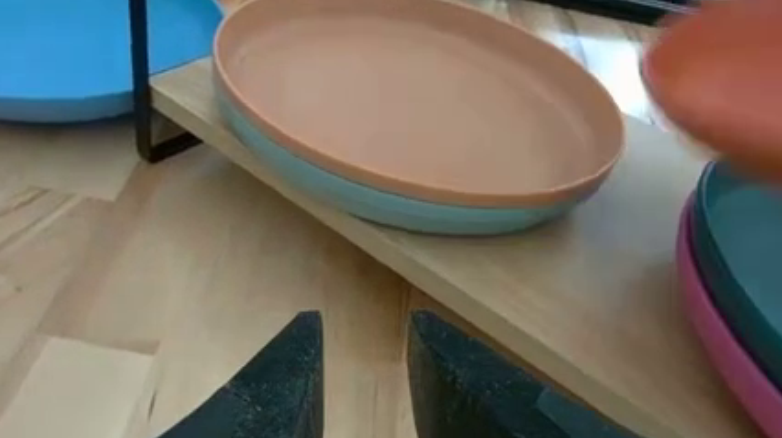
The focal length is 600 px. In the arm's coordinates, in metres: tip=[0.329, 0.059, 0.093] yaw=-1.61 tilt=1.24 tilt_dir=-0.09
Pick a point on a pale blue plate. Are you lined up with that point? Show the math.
Pale blue plate: at (369, 197)
Where the gripper would land if lowered vertically: below the image
Gap right in the image ≈ 0.014 m
Gap up in the image ≈ 0.100 m
Image right, in the arm's axes = (cos(yaw), sin(yaw)) = (cos(-1.61), sin(-1.61)) = (-0.039, -0.999)
Image up, in the arm's axes = (-sin(yaw), cos(yaw)) = (0.999, -0.039)
Move = gap right × image right + gap up × image up = 0.014 × (-0.039, -0.999) + 0.100 × (0.999, -0.039) = (0.099, -0.018) m
Target = tip + move = (0.329, 0.059) + (0.099, -0.018) = (0.428, 0.041) m
Distance to move = √(0.099² + (-0.018)²) = 0.101 m
Lined up (within 0.02 m)? 0.101 ≥ 0.02, so no
